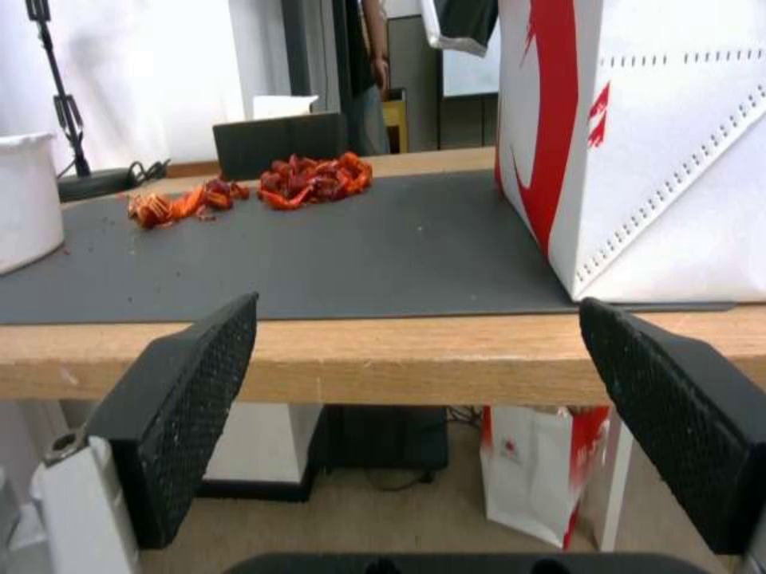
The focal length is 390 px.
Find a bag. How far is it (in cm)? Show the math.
Position in the image: (538, 455)
Edges: (482, 467), (588, 477)
Size in the image = √((588 - 482)² + (477 - 467)²) = 106 px
Actual size ≈ 25.8 cm
Distance = focal length × actual size / size in the image = 390 × 25.8 / 106 = 94.9 cm
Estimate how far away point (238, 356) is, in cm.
10.7
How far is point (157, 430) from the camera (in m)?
0.071
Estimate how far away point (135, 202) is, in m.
0.448
